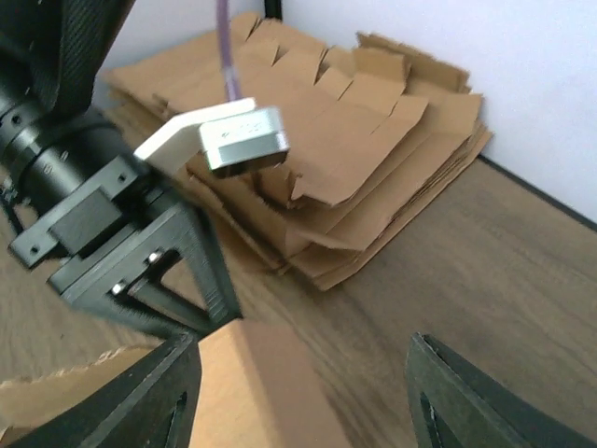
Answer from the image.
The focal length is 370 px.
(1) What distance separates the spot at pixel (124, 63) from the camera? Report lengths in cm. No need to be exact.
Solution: 66 cm.
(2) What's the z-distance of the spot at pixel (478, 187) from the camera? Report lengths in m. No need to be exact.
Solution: 0.50 m.
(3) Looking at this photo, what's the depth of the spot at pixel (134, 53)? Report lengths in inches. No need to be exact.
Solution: 26 in.
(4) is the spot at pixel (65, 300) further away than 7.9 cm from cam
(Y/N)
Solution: Y.
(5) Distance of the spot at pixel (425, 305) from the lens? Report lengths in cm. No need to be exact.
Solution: 40 cm.
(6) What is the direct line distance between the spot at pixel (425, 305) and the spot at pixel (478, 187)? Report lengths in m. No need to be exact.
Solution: 0.21 m.
